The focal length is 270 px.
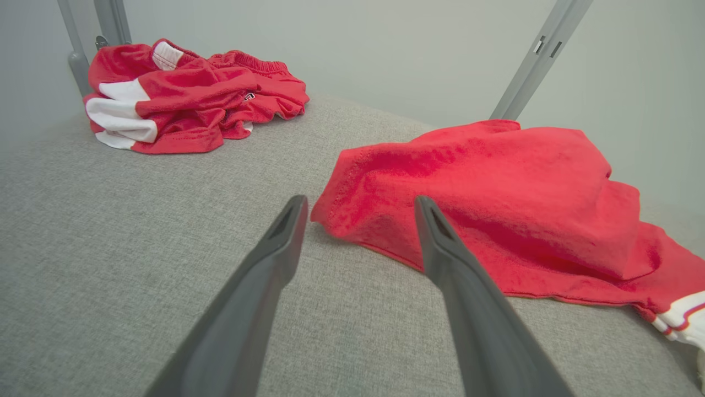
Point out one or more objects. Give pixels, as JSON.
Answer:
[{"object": "red garment", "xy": [495, 182]}]

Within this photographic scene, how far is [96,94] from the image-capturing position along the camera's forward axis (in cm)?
22.0

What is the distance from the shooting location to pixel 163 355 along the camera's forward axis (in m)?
0.125

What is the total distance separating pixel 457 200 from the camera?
183 millimetres

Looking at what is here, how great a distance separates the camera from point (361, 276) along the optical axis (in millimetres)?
175

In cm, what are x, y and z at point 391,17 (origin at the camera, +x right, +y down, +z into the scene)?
(8.5, -36.2, 56.1)

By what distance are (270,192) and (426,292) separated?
13.4 centimetres

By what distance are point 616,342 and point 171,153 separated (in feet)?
1.191

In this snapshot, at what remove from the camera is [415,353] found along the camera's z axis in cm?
14.9

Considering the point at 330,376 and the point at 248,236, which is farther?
the point at 248,236

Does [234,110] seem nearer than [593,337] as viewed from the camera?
No

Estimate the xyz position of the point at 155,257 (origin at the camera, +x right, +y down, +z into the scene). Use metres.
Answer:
(-0.116, 0.040, 0.157)

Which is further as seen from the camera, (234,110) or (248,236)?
(234,110)

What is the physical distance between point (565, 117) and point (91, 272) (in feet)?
2.879

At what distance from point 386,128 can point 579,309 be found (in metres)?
0.250

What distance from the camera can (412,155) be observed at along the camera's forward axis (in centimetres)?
19.4

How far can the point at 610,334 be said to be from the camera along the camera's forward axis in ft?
0.594

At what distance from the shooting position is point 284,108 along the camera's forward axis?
0.287m
